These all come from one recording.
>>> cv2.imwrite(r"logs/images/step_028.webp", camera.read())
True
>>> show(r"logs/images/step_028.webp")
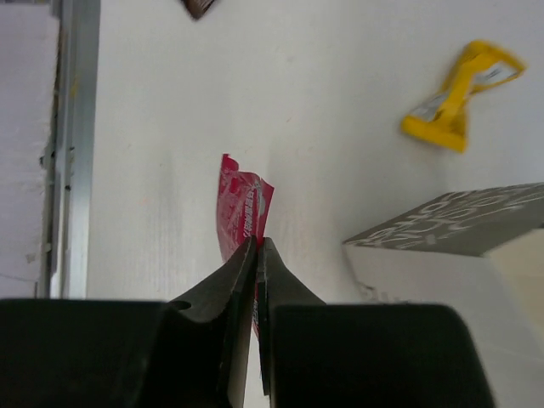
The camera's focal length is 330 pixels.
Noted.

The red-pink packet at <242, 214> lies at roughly 16.6 cm from the camera.
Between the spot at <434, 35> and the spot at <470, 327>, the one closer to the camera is the spot at <470, 327>.
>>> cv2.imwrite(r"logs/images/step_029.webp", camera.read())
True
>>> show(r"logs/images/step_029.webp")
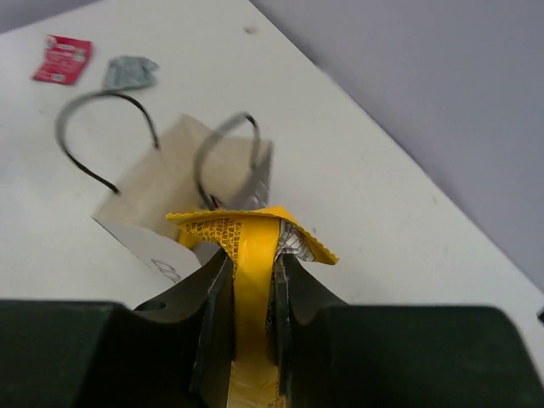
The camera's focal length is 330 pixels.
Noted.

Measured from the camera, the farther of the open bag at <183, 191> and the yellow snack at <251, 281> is the open bag.
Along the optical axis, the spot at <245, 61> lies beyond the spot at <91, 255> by 18.5 cm.
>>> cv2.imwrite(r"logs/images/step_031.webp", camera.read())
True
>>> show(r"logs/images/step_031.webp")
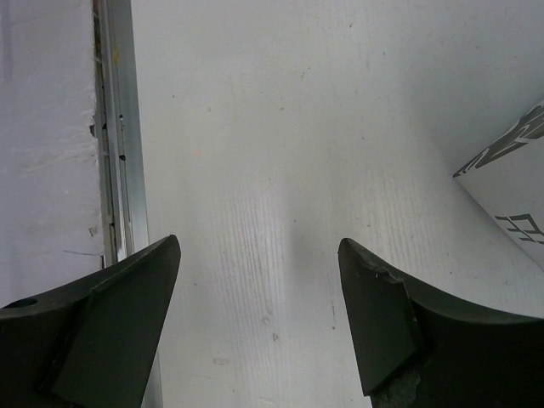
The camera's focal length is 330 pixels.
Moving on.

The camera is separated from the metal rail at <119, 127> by 31.8 cm.
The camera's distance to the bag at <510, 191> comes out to 19.1 cm.
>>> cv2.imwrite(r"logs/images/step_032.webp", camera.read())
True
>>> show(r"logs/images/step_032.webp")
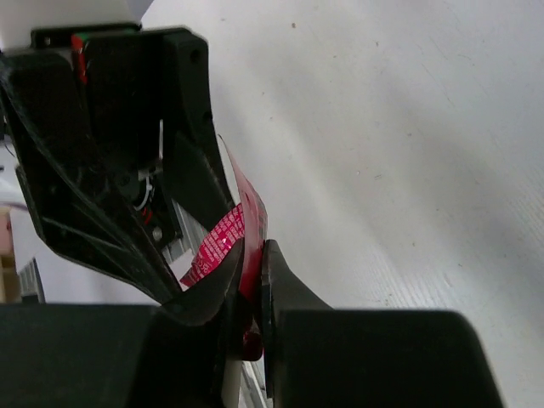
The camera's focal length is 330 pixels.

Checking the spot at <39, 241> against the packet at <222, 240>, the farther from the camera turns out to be the spot at <39, 241>.
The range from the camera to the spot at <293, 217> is 35.3 cm.
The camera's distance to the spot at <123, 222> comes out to 14.8 cm.
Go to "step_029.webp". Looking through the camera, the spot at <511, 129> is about 40.4 cm away.
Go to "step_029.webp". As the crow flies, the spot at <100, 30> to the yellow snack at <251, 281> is 79.0 cm.
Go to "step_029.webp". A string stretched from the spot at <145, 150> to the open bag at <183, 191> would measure 24.4 cm.
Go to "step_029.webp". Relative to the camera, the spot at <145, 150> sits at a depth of 56.3 cm.
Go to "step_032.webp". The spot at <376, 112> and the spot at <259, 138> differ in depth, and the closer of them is the spot at <376, 112>.
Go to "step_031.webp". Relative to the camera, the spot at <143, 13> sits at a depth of 31.6 cm.
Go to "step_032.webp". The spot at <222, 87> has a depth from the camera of 43.0 cm.
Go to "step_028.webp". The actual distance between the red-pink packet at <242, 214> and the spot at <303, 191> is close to 18.5 cm.
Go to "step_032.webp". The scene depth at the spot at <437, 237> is 27.0 cm.
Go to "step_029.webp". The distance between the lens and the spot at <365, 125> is 60.2 cm.
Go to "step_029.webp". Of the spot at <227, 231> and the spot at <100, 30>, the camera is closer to the spot at <227, 231>.
